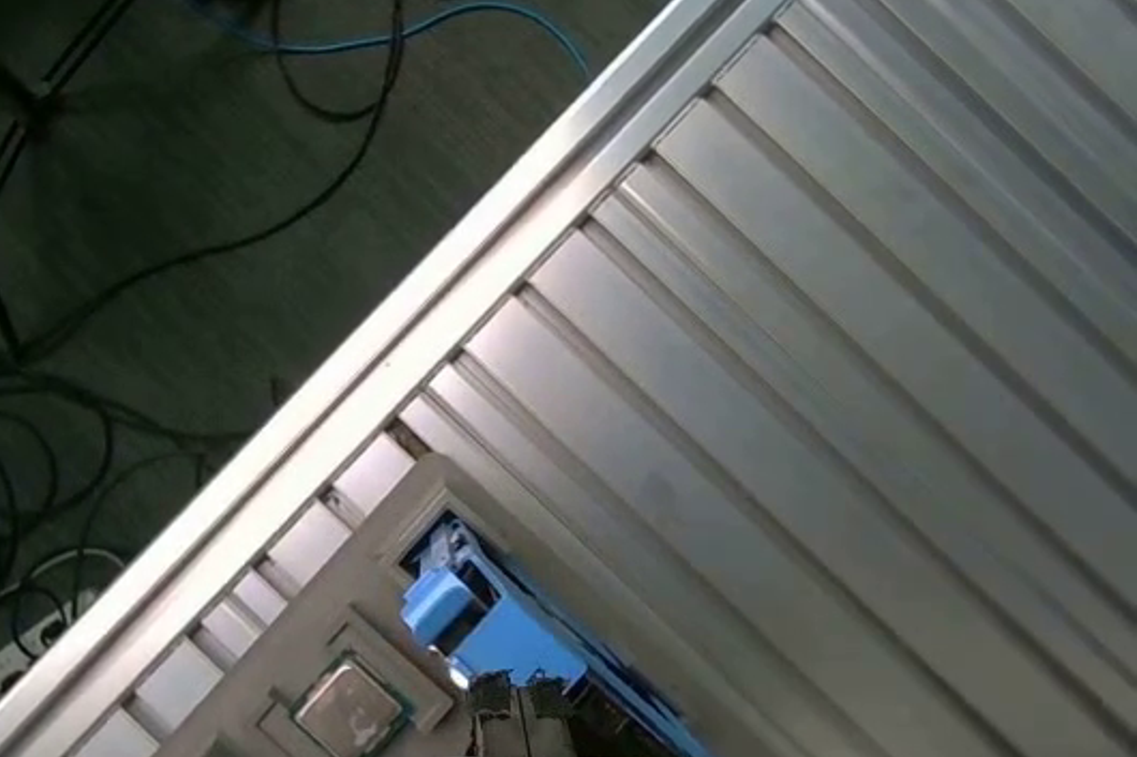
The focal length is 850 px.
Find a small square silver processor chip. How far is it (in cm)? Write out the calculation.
Pixel: (348, 710)
Endpoints: (315, 683), (381, 742)
Apparent span = √((381 - 315)² + (742 - 683)²) = 89 px
Real span ≈ 3.5 cm
Distance from the camera = focal length · real span / apparent span = 850 · 3.5 / 89 = 33.4 cm
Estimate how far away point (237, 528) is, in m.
0.356
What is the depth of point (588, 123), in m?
0.363
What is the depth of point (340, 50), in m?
1.200
